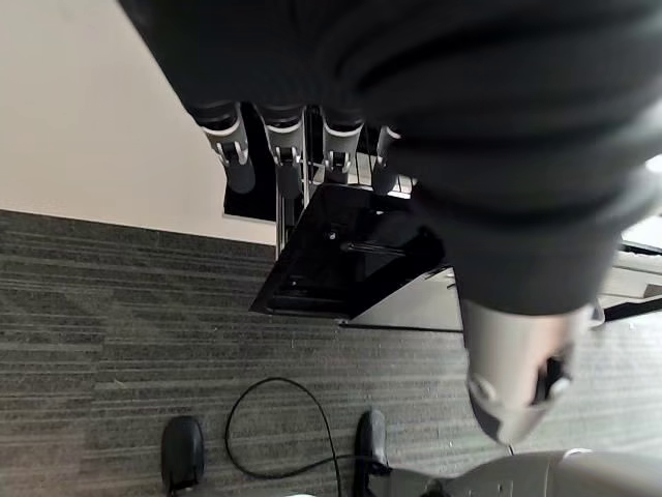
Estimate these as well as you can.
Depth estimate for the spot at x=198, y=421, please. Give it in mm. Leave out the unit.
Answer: 638
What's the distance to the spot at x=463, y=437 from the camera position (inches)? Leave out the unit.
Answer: 33.0
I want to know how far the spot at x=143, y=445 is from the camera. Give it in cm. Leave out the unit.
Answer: 59.3
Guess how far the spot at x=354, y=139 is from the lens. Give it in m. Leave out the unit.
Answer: 0.144
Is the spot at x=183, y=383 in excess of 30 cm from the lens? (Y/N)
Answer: Y.
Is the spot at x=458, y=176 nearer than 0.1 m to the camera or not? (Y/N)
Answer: Y.
